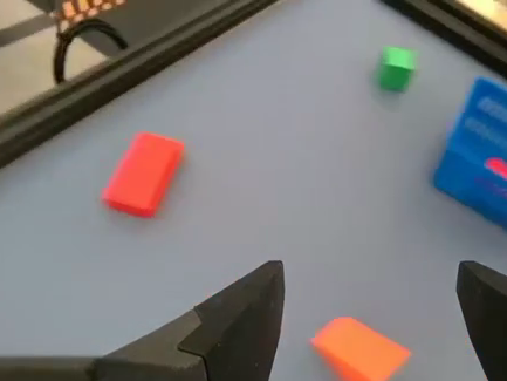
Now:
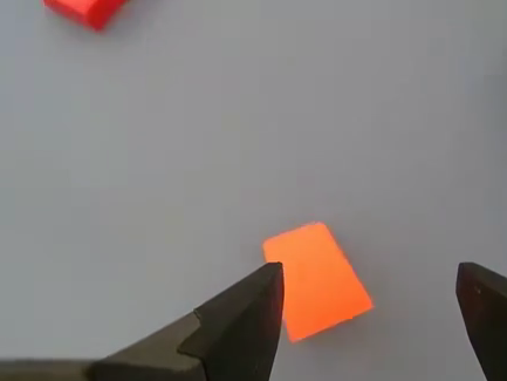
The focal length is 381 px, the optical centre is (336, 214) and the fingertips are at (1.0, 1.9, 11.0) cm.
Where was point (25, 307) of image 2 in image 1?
out of view
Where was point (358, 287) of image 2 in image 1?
[394, 346]
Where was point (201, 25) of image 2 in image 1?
[220, 201]
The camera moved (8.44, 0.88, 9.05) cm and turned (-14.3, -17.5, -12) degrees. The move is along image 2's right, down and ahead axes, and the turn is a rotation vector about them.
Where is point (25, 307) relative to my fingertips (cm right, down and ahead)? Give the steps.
Same point in image 1: out of view, so can't triangulate
Depth ≈ 16.3 cm
Right of the camera ≈ -13.6 cm
Down from the camera ≈ 4.0 cm
From the fingertips = (right, down, depth) - fingertips = (-13.6, 4.0, 16.3) - (1.0, 1.9, 11.0) = (-14.6, 2.1, 5.3) cm
If I closed now, would that point be between the fingertips? no
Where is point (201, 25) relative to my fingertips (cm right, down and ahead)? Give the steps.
Same point in image 1: (220, 201)
Lens distortion: small
Corrected for the turn = (220, 201) rotated by (14.3, 17.5, 12) degrees = (352, 93)
Disparity in x = 352 - 201 = 151 px
Pixels from centre = 352 - 336 = 16 px
Depth = (focal length · move right - pixels from centre · move ahead) / disparity = (381 · 8.44 - 16 · 9.05) / 151 = (3215.64 - 144.8) / 151 = 3070.84 / 151 = 20.3 cm
Right of the camera ≈ -7.3 cm
Down from the camera ≈ -10.2 cm
From the fingertips = (right, down, depth) - fingertips = (-7.3, -10.2, 20.3) - (1.0, 1.9, 11.0) = (-8.3, -12.1, 9.3) cm
If I closed now, would that point be between the fingertips? no
